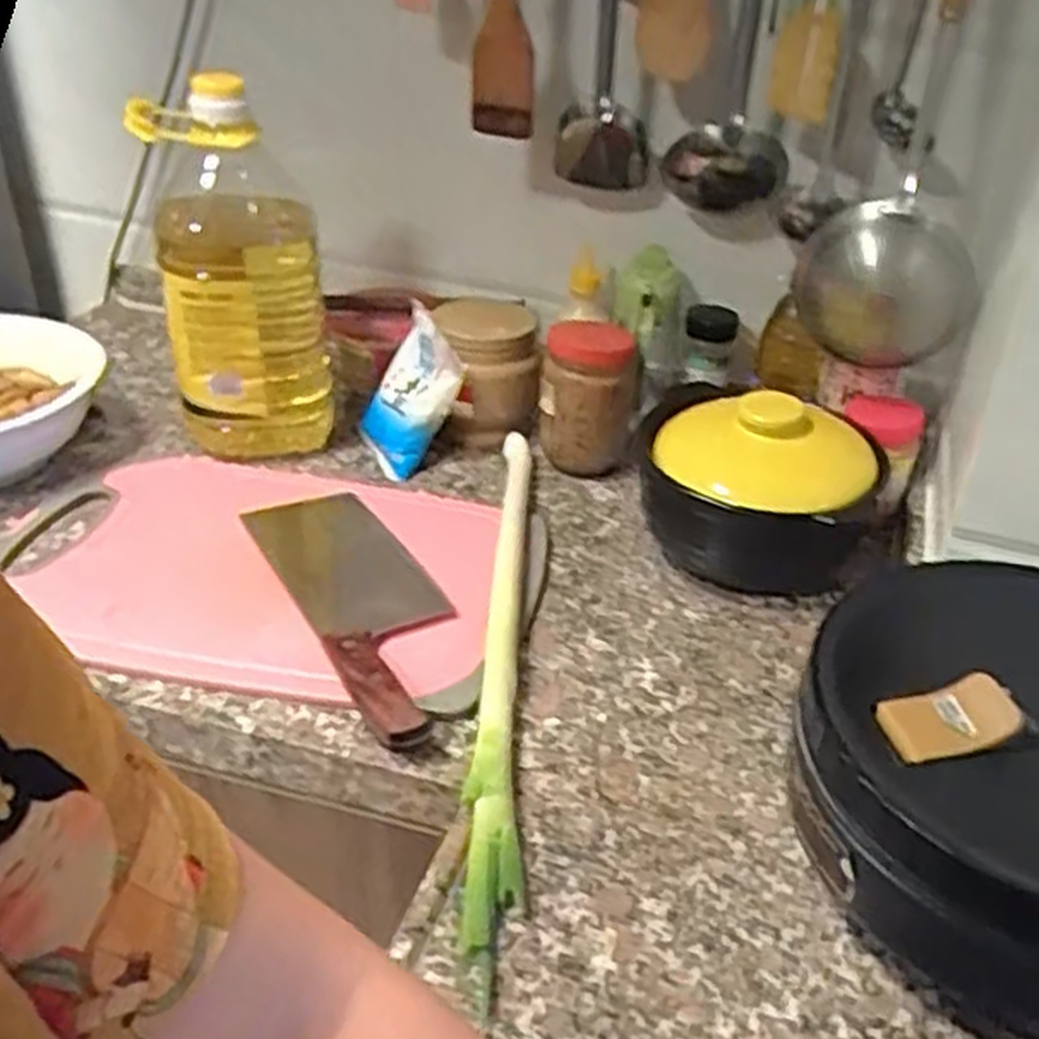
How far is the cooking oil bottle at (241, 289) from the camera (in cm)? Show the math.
Opposite edges: (200, 71), (280, 457)
Physical span ≈ 34.7 cm
Apparent span = √((280 − 200)² + (457 − 71)²) = 394 px
Focal length ≈ 1010 px
Depth = focal length × physical span / apparent span = 1010 × 34.7 / 394 = 89.0 cm
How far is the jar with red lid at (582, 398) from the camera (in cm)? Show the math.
Opposite edges: (594, 320), (582, 477)
Physical span ≈ 15.1 cm
Apparent span = √((594 − 582)² + (477 − 320)²) = 157 px
Depth = focal length × physical span / apparent span = 1010 × 15.1 / 157 = 97.1 cm
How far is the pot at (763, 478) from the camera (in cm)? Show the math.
Opposite edges: (640, 479), (886, 479)
Physical span ≈ 21.4 cm
Apparent span = 886 − 640 = 246 px
Depth = focal length × physical span / apparent span = 1010 × 21.4 / 246 = 87.9 cm
